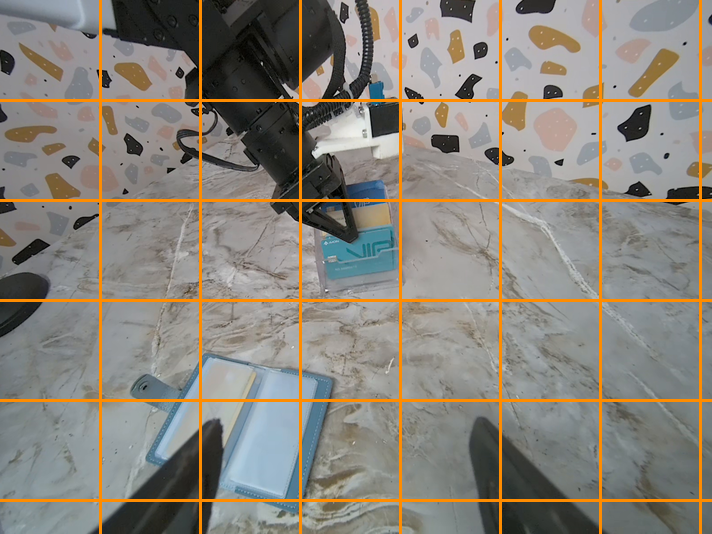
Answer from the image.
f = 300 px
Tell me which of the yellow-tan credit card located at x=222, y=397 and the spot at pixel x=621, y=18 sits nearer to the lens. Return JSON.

{"estimate": "yellow-tan credit card located at x=222, y=397"}

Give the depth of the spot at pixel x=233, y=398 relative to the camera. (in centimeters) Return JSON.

{"estimate_cm": 30}

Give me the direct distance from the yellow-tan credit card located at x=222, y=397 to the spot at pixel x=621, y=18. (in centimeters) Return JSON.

{"estimate_cm": 60}

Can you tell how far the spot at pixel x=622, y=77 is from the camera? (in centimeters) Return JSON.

{"estimate_cm": 39}

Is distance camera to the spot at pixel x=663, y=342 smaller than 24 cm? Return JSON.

{"estimate": false}

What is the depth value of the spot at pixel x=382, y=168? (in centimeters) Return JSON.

{"estimate_cm": 55}

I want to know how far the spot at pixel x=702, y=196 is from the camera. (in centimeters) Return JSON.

{"estimate_cm": 41}

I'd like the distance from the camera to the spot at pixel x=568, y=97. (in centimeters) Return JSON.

{"estimate_cm": 43}

